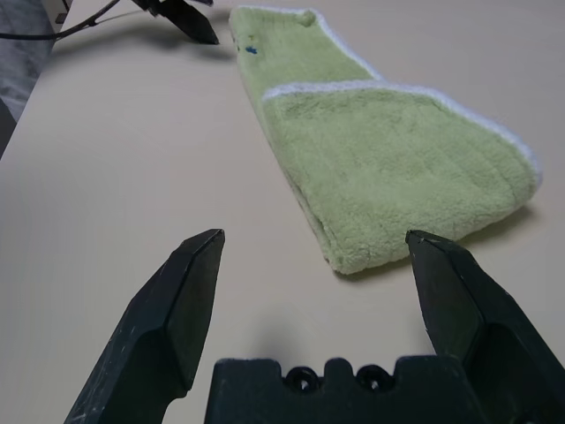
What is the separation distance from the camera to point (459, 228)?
179mm

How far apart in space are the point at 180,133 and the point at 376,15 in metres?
0.318

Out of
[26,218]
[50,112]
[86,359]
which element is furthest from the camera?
[50,112]

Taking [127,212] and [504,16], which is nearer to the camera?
[127,212]

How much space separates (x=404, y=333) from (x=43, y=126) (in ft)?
1.007

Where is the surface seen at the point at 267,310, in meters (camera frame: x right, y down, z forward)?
(-0.005, 0.048, 0.168)

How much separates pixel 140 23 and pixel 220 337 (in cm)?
43.4

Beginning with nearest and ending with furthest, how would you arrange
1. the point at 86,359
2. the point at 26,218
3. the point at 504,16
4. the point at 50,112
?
the point at 86,359, the point at 26,218, the point at 50,112, the point at 504,16

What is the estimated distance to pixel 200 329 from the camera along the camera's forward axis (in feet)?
0.314

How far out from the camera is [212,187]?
0.227m

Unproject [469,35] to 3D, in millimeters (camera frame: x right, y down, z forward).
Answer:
(212, -196, 387)

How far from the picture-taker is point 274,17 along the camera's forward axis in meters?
0.393

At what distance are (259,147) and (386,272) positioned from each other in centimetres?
12.8

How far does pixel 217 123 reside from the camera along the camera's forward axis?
0.913ft

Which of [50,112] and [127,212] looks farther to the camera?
[50,112]

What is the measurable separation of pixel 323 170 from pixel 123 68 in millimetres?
267

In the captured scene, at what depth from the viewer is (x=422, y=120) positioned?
23.3 centimetres

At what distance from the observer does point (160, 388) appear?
78mm

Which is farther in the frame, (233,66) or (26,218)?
(233,66)

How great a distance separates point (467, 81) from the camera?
0.315m

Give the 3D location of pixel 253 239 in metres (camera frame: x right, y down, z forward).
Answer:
(-0.014, 0.016, 0.198)

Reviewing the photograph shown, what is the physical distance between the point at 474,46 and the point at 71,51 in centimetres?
43.9

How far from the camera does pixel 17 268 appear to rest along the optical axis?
189 mm
